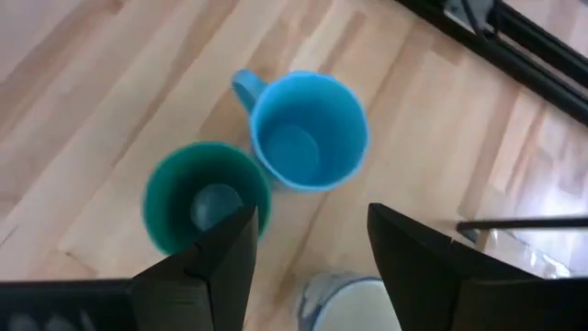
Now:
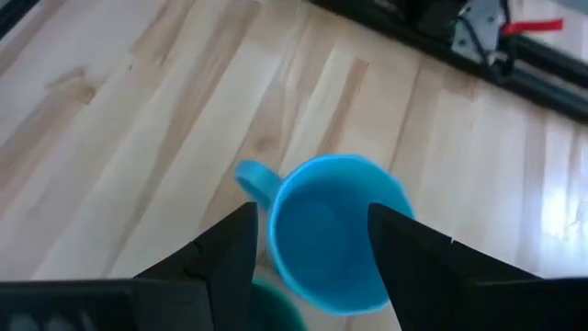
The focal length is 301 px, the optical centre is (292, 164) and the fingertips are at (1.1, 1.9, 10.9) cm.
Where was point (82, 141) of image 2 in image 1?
[108, 46]
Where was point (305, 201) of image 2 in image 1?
[289, 122]
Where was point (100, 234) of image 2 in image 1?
[118, 126]
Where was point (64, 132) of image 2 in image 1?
[94, 36]
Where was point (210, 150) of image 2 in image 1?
[217, 69]
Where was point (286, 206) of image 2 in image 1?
[272, 123]
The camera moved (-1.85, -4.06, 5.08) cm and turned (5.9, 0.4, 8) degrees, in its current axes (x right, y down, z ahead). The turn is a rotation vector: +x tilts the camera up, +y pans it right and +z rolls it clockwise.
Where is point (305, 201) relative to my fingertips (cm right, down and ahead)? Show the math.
Same point in image 1: (289, 122)
Lens distortion: small
With the camera's turn undone = (289, 122) rotated by (-5.9, -0.4, -8) degrees = (283, 154)
Disparity in y = 154 − 201 = -47 px
Pixels from centre = 154 − 164 = -10 px
Depth = (focal length × move down − pixels from centre × move ahead) ÷ disparity = (301 × (-4.06) − (-10) × 5.08) ÷ (-47) = (-1222.06 − (-50.8)) ÷ (-47) = -1171.26 ÷ (-47) = 24.9 cm
Right of the camera = (x − centre x) × depth ÷ focal length = (305 − 292) × 24.9 ÷ 301 = 1.1 cm
Down from the camera = (y − centre y) × depth ÷ focal length = (201 − 164) × 24.9 ÷ 301 = 3.1 cm
From the fingertips = (right, down, depth) − fingertips = (1.1, 3.1, 24.9) − (1.1, 1.9, 10.9) = (0.0, 1.2, 14.0) cm
Is that point where the fingertips would close? no
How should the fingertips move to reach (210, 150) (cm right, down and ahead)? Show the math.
Same point in image 1: (217, 69)
Lens distortion: small
With the camera's turn undone = (217, 69) rotated by (-5.9, -0.4, -8) degrees = (207, 113)
Disparity in y = 113 − 150 = -37 px
Pixels from centre = 113 − 164 = -51 px
Depth = (focal length × move down − pixels from centre × move ahead) ÷ disparity = (301 × (-4.06) − (-51) × 5.08) ÷ (-37) = (-1222.06 − (-259.08)) ÷ (-37) = -962.98 ÷ (-37) = 26.0 cm
Right of the camera = (x − centre x) × depth ÷ focal length = (210 − 292) × 26.0 ÷ 301 = -7.1 cm
Down from the camera = (y − centre y) × depth ÷ focal length = (150 − 164) × 26.0 ÷ 301 = -1.2 cm
From the fingertips = (right, down, depth) − fingertips = (-7.1, -1.2, 26.0) − (1.1, 1.9, 10.9) = (-8.2, -3.1, 15.1) cm
Is that point where the fingertips would close? no
